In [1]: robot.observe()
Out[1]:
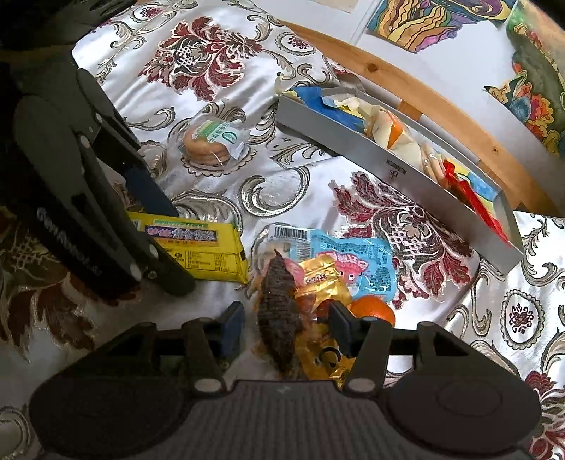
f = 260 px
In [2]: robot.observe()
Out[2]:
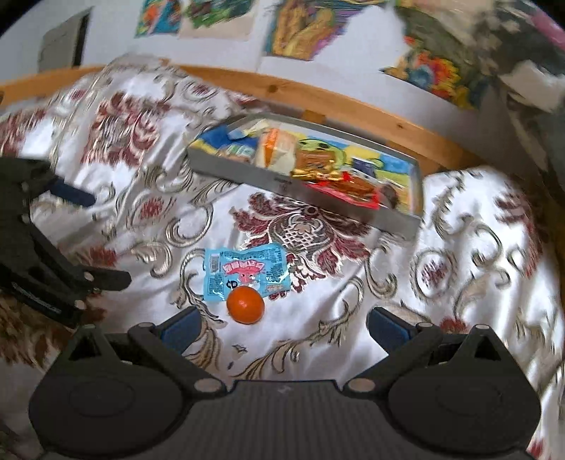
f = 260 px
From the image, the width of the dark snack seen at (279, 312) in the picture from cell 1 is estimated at 0.025 metres.
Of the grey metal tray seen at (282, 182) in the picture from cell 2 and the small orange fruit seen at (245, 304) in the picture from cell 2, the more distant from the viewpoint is the grey metal tray.
